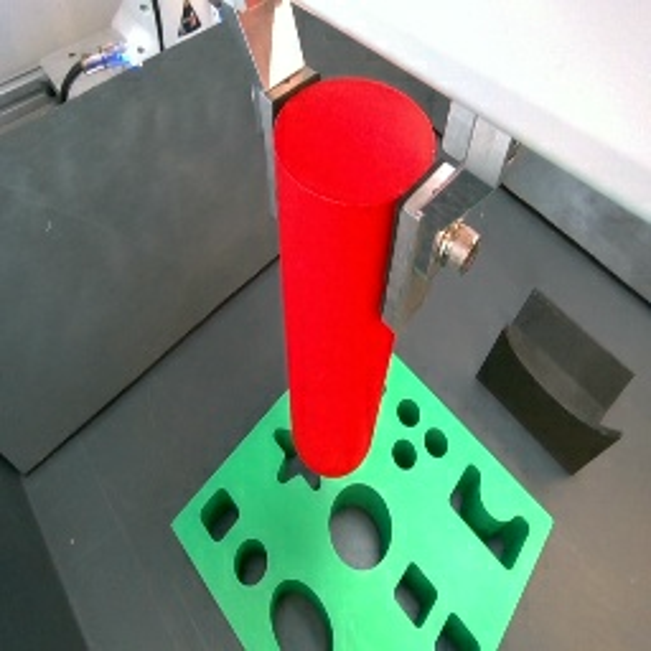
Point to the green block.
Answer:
(484, 548)

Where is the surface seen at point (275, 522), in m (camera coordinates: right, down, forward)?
(-0.034, 0.119, 0.326)

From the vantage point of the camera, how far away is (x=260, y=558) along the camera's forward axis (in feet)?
1.146

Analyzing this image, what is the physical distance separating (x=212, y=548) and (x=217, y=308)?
0.222 meters

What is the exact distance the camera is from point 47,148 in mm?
368

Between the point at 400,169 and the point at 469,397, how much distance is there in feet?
1.182

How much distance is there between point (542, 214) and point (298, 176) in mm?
558

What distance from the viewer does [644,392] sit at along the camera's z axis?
0.449m

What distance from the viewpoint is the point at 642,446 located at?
1.378 feet

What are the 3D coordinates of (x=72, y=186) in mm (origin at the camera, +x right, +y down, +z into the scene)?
(-237, -103, 381)

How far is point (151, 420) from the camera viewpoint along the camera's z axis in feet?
1.349

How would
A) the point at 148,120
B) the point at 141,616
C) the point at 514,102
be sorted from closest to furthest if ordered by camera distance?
the point at 514,102 → the point at 141,616 → the point at 148,120

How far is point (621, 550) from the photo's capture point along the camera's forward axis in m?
0.373

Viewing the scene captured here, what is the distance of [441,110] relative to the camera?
0.639 metres

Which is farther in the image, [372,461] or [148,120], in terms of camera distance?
[148,120]

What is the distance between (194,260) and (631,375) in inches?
18.98

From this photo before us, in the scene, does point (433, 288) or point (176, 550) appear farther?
point (433, 288)

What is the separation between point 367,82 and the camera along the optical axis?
14.0 cm
